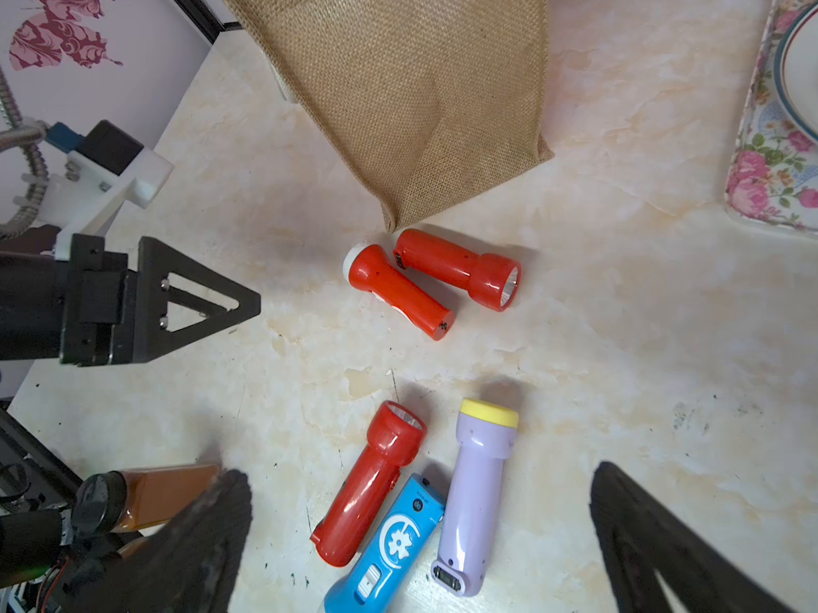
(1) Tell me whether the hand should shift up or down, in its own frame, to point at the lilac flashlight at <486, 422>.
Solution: down
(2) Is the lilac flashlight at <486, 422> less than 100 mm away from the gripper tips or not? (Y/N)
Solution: N
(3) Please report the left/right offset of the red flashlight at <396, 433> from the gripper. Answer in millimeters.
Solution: 21 mm to the left
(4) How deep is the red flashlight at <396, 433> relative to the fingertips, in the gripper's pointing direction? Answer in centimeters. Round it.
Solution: 14 cm
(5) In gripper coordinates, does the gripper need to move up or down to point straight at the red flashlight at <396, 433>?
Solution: down
